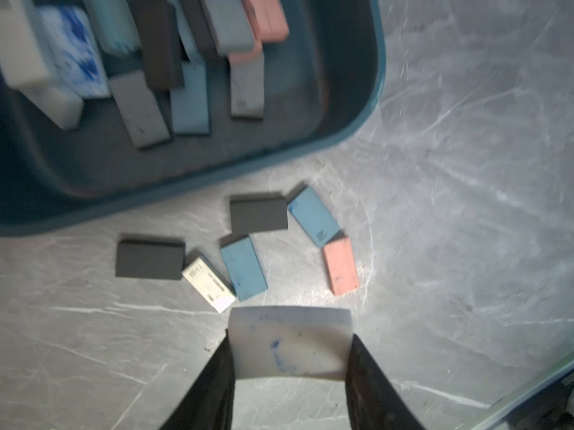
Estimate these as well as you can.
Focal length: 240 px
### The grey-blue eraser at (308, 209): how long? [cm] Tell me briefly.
Roughly 4.4 centimeters at its longest.

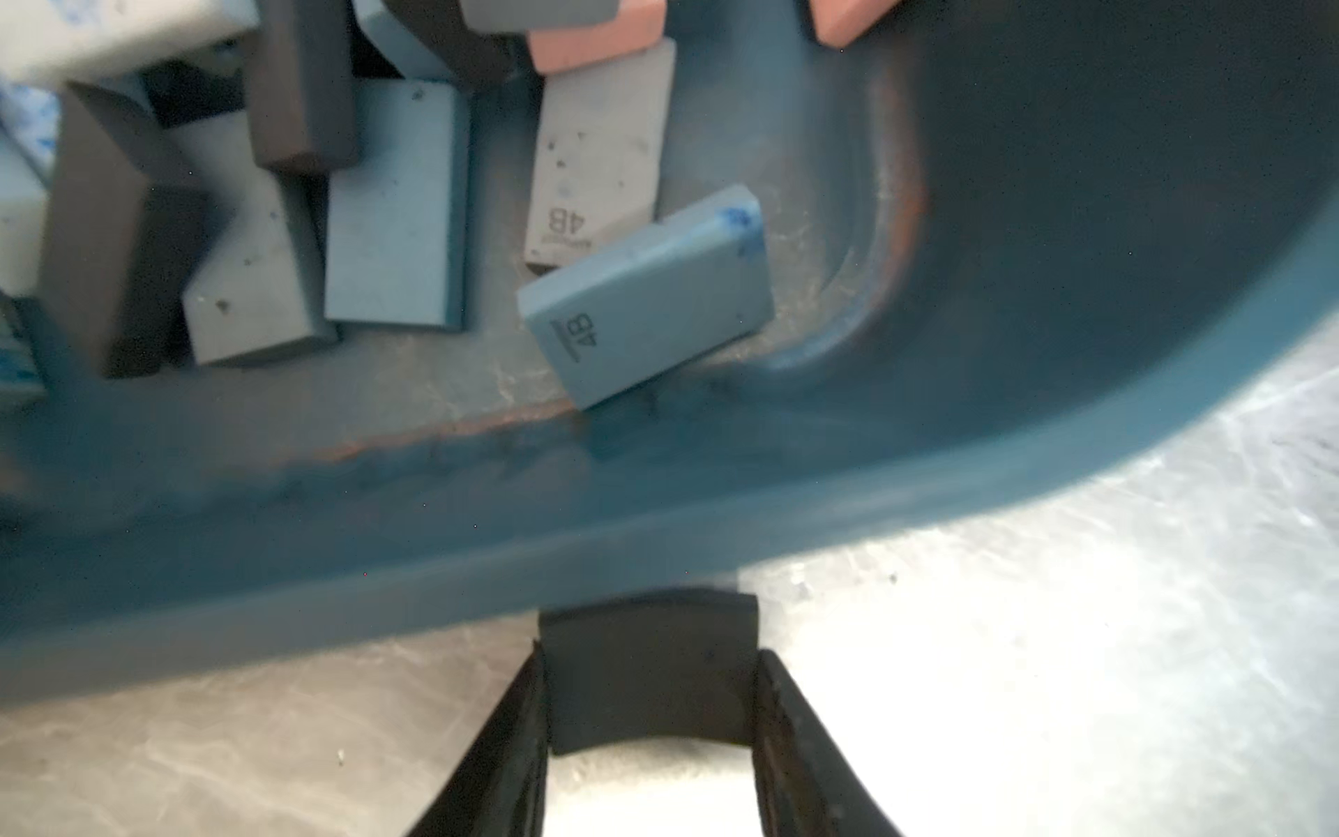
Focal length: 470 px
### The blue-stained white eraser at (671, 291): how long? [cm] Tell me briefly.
Roughly 4.3 centimeters at its longest.

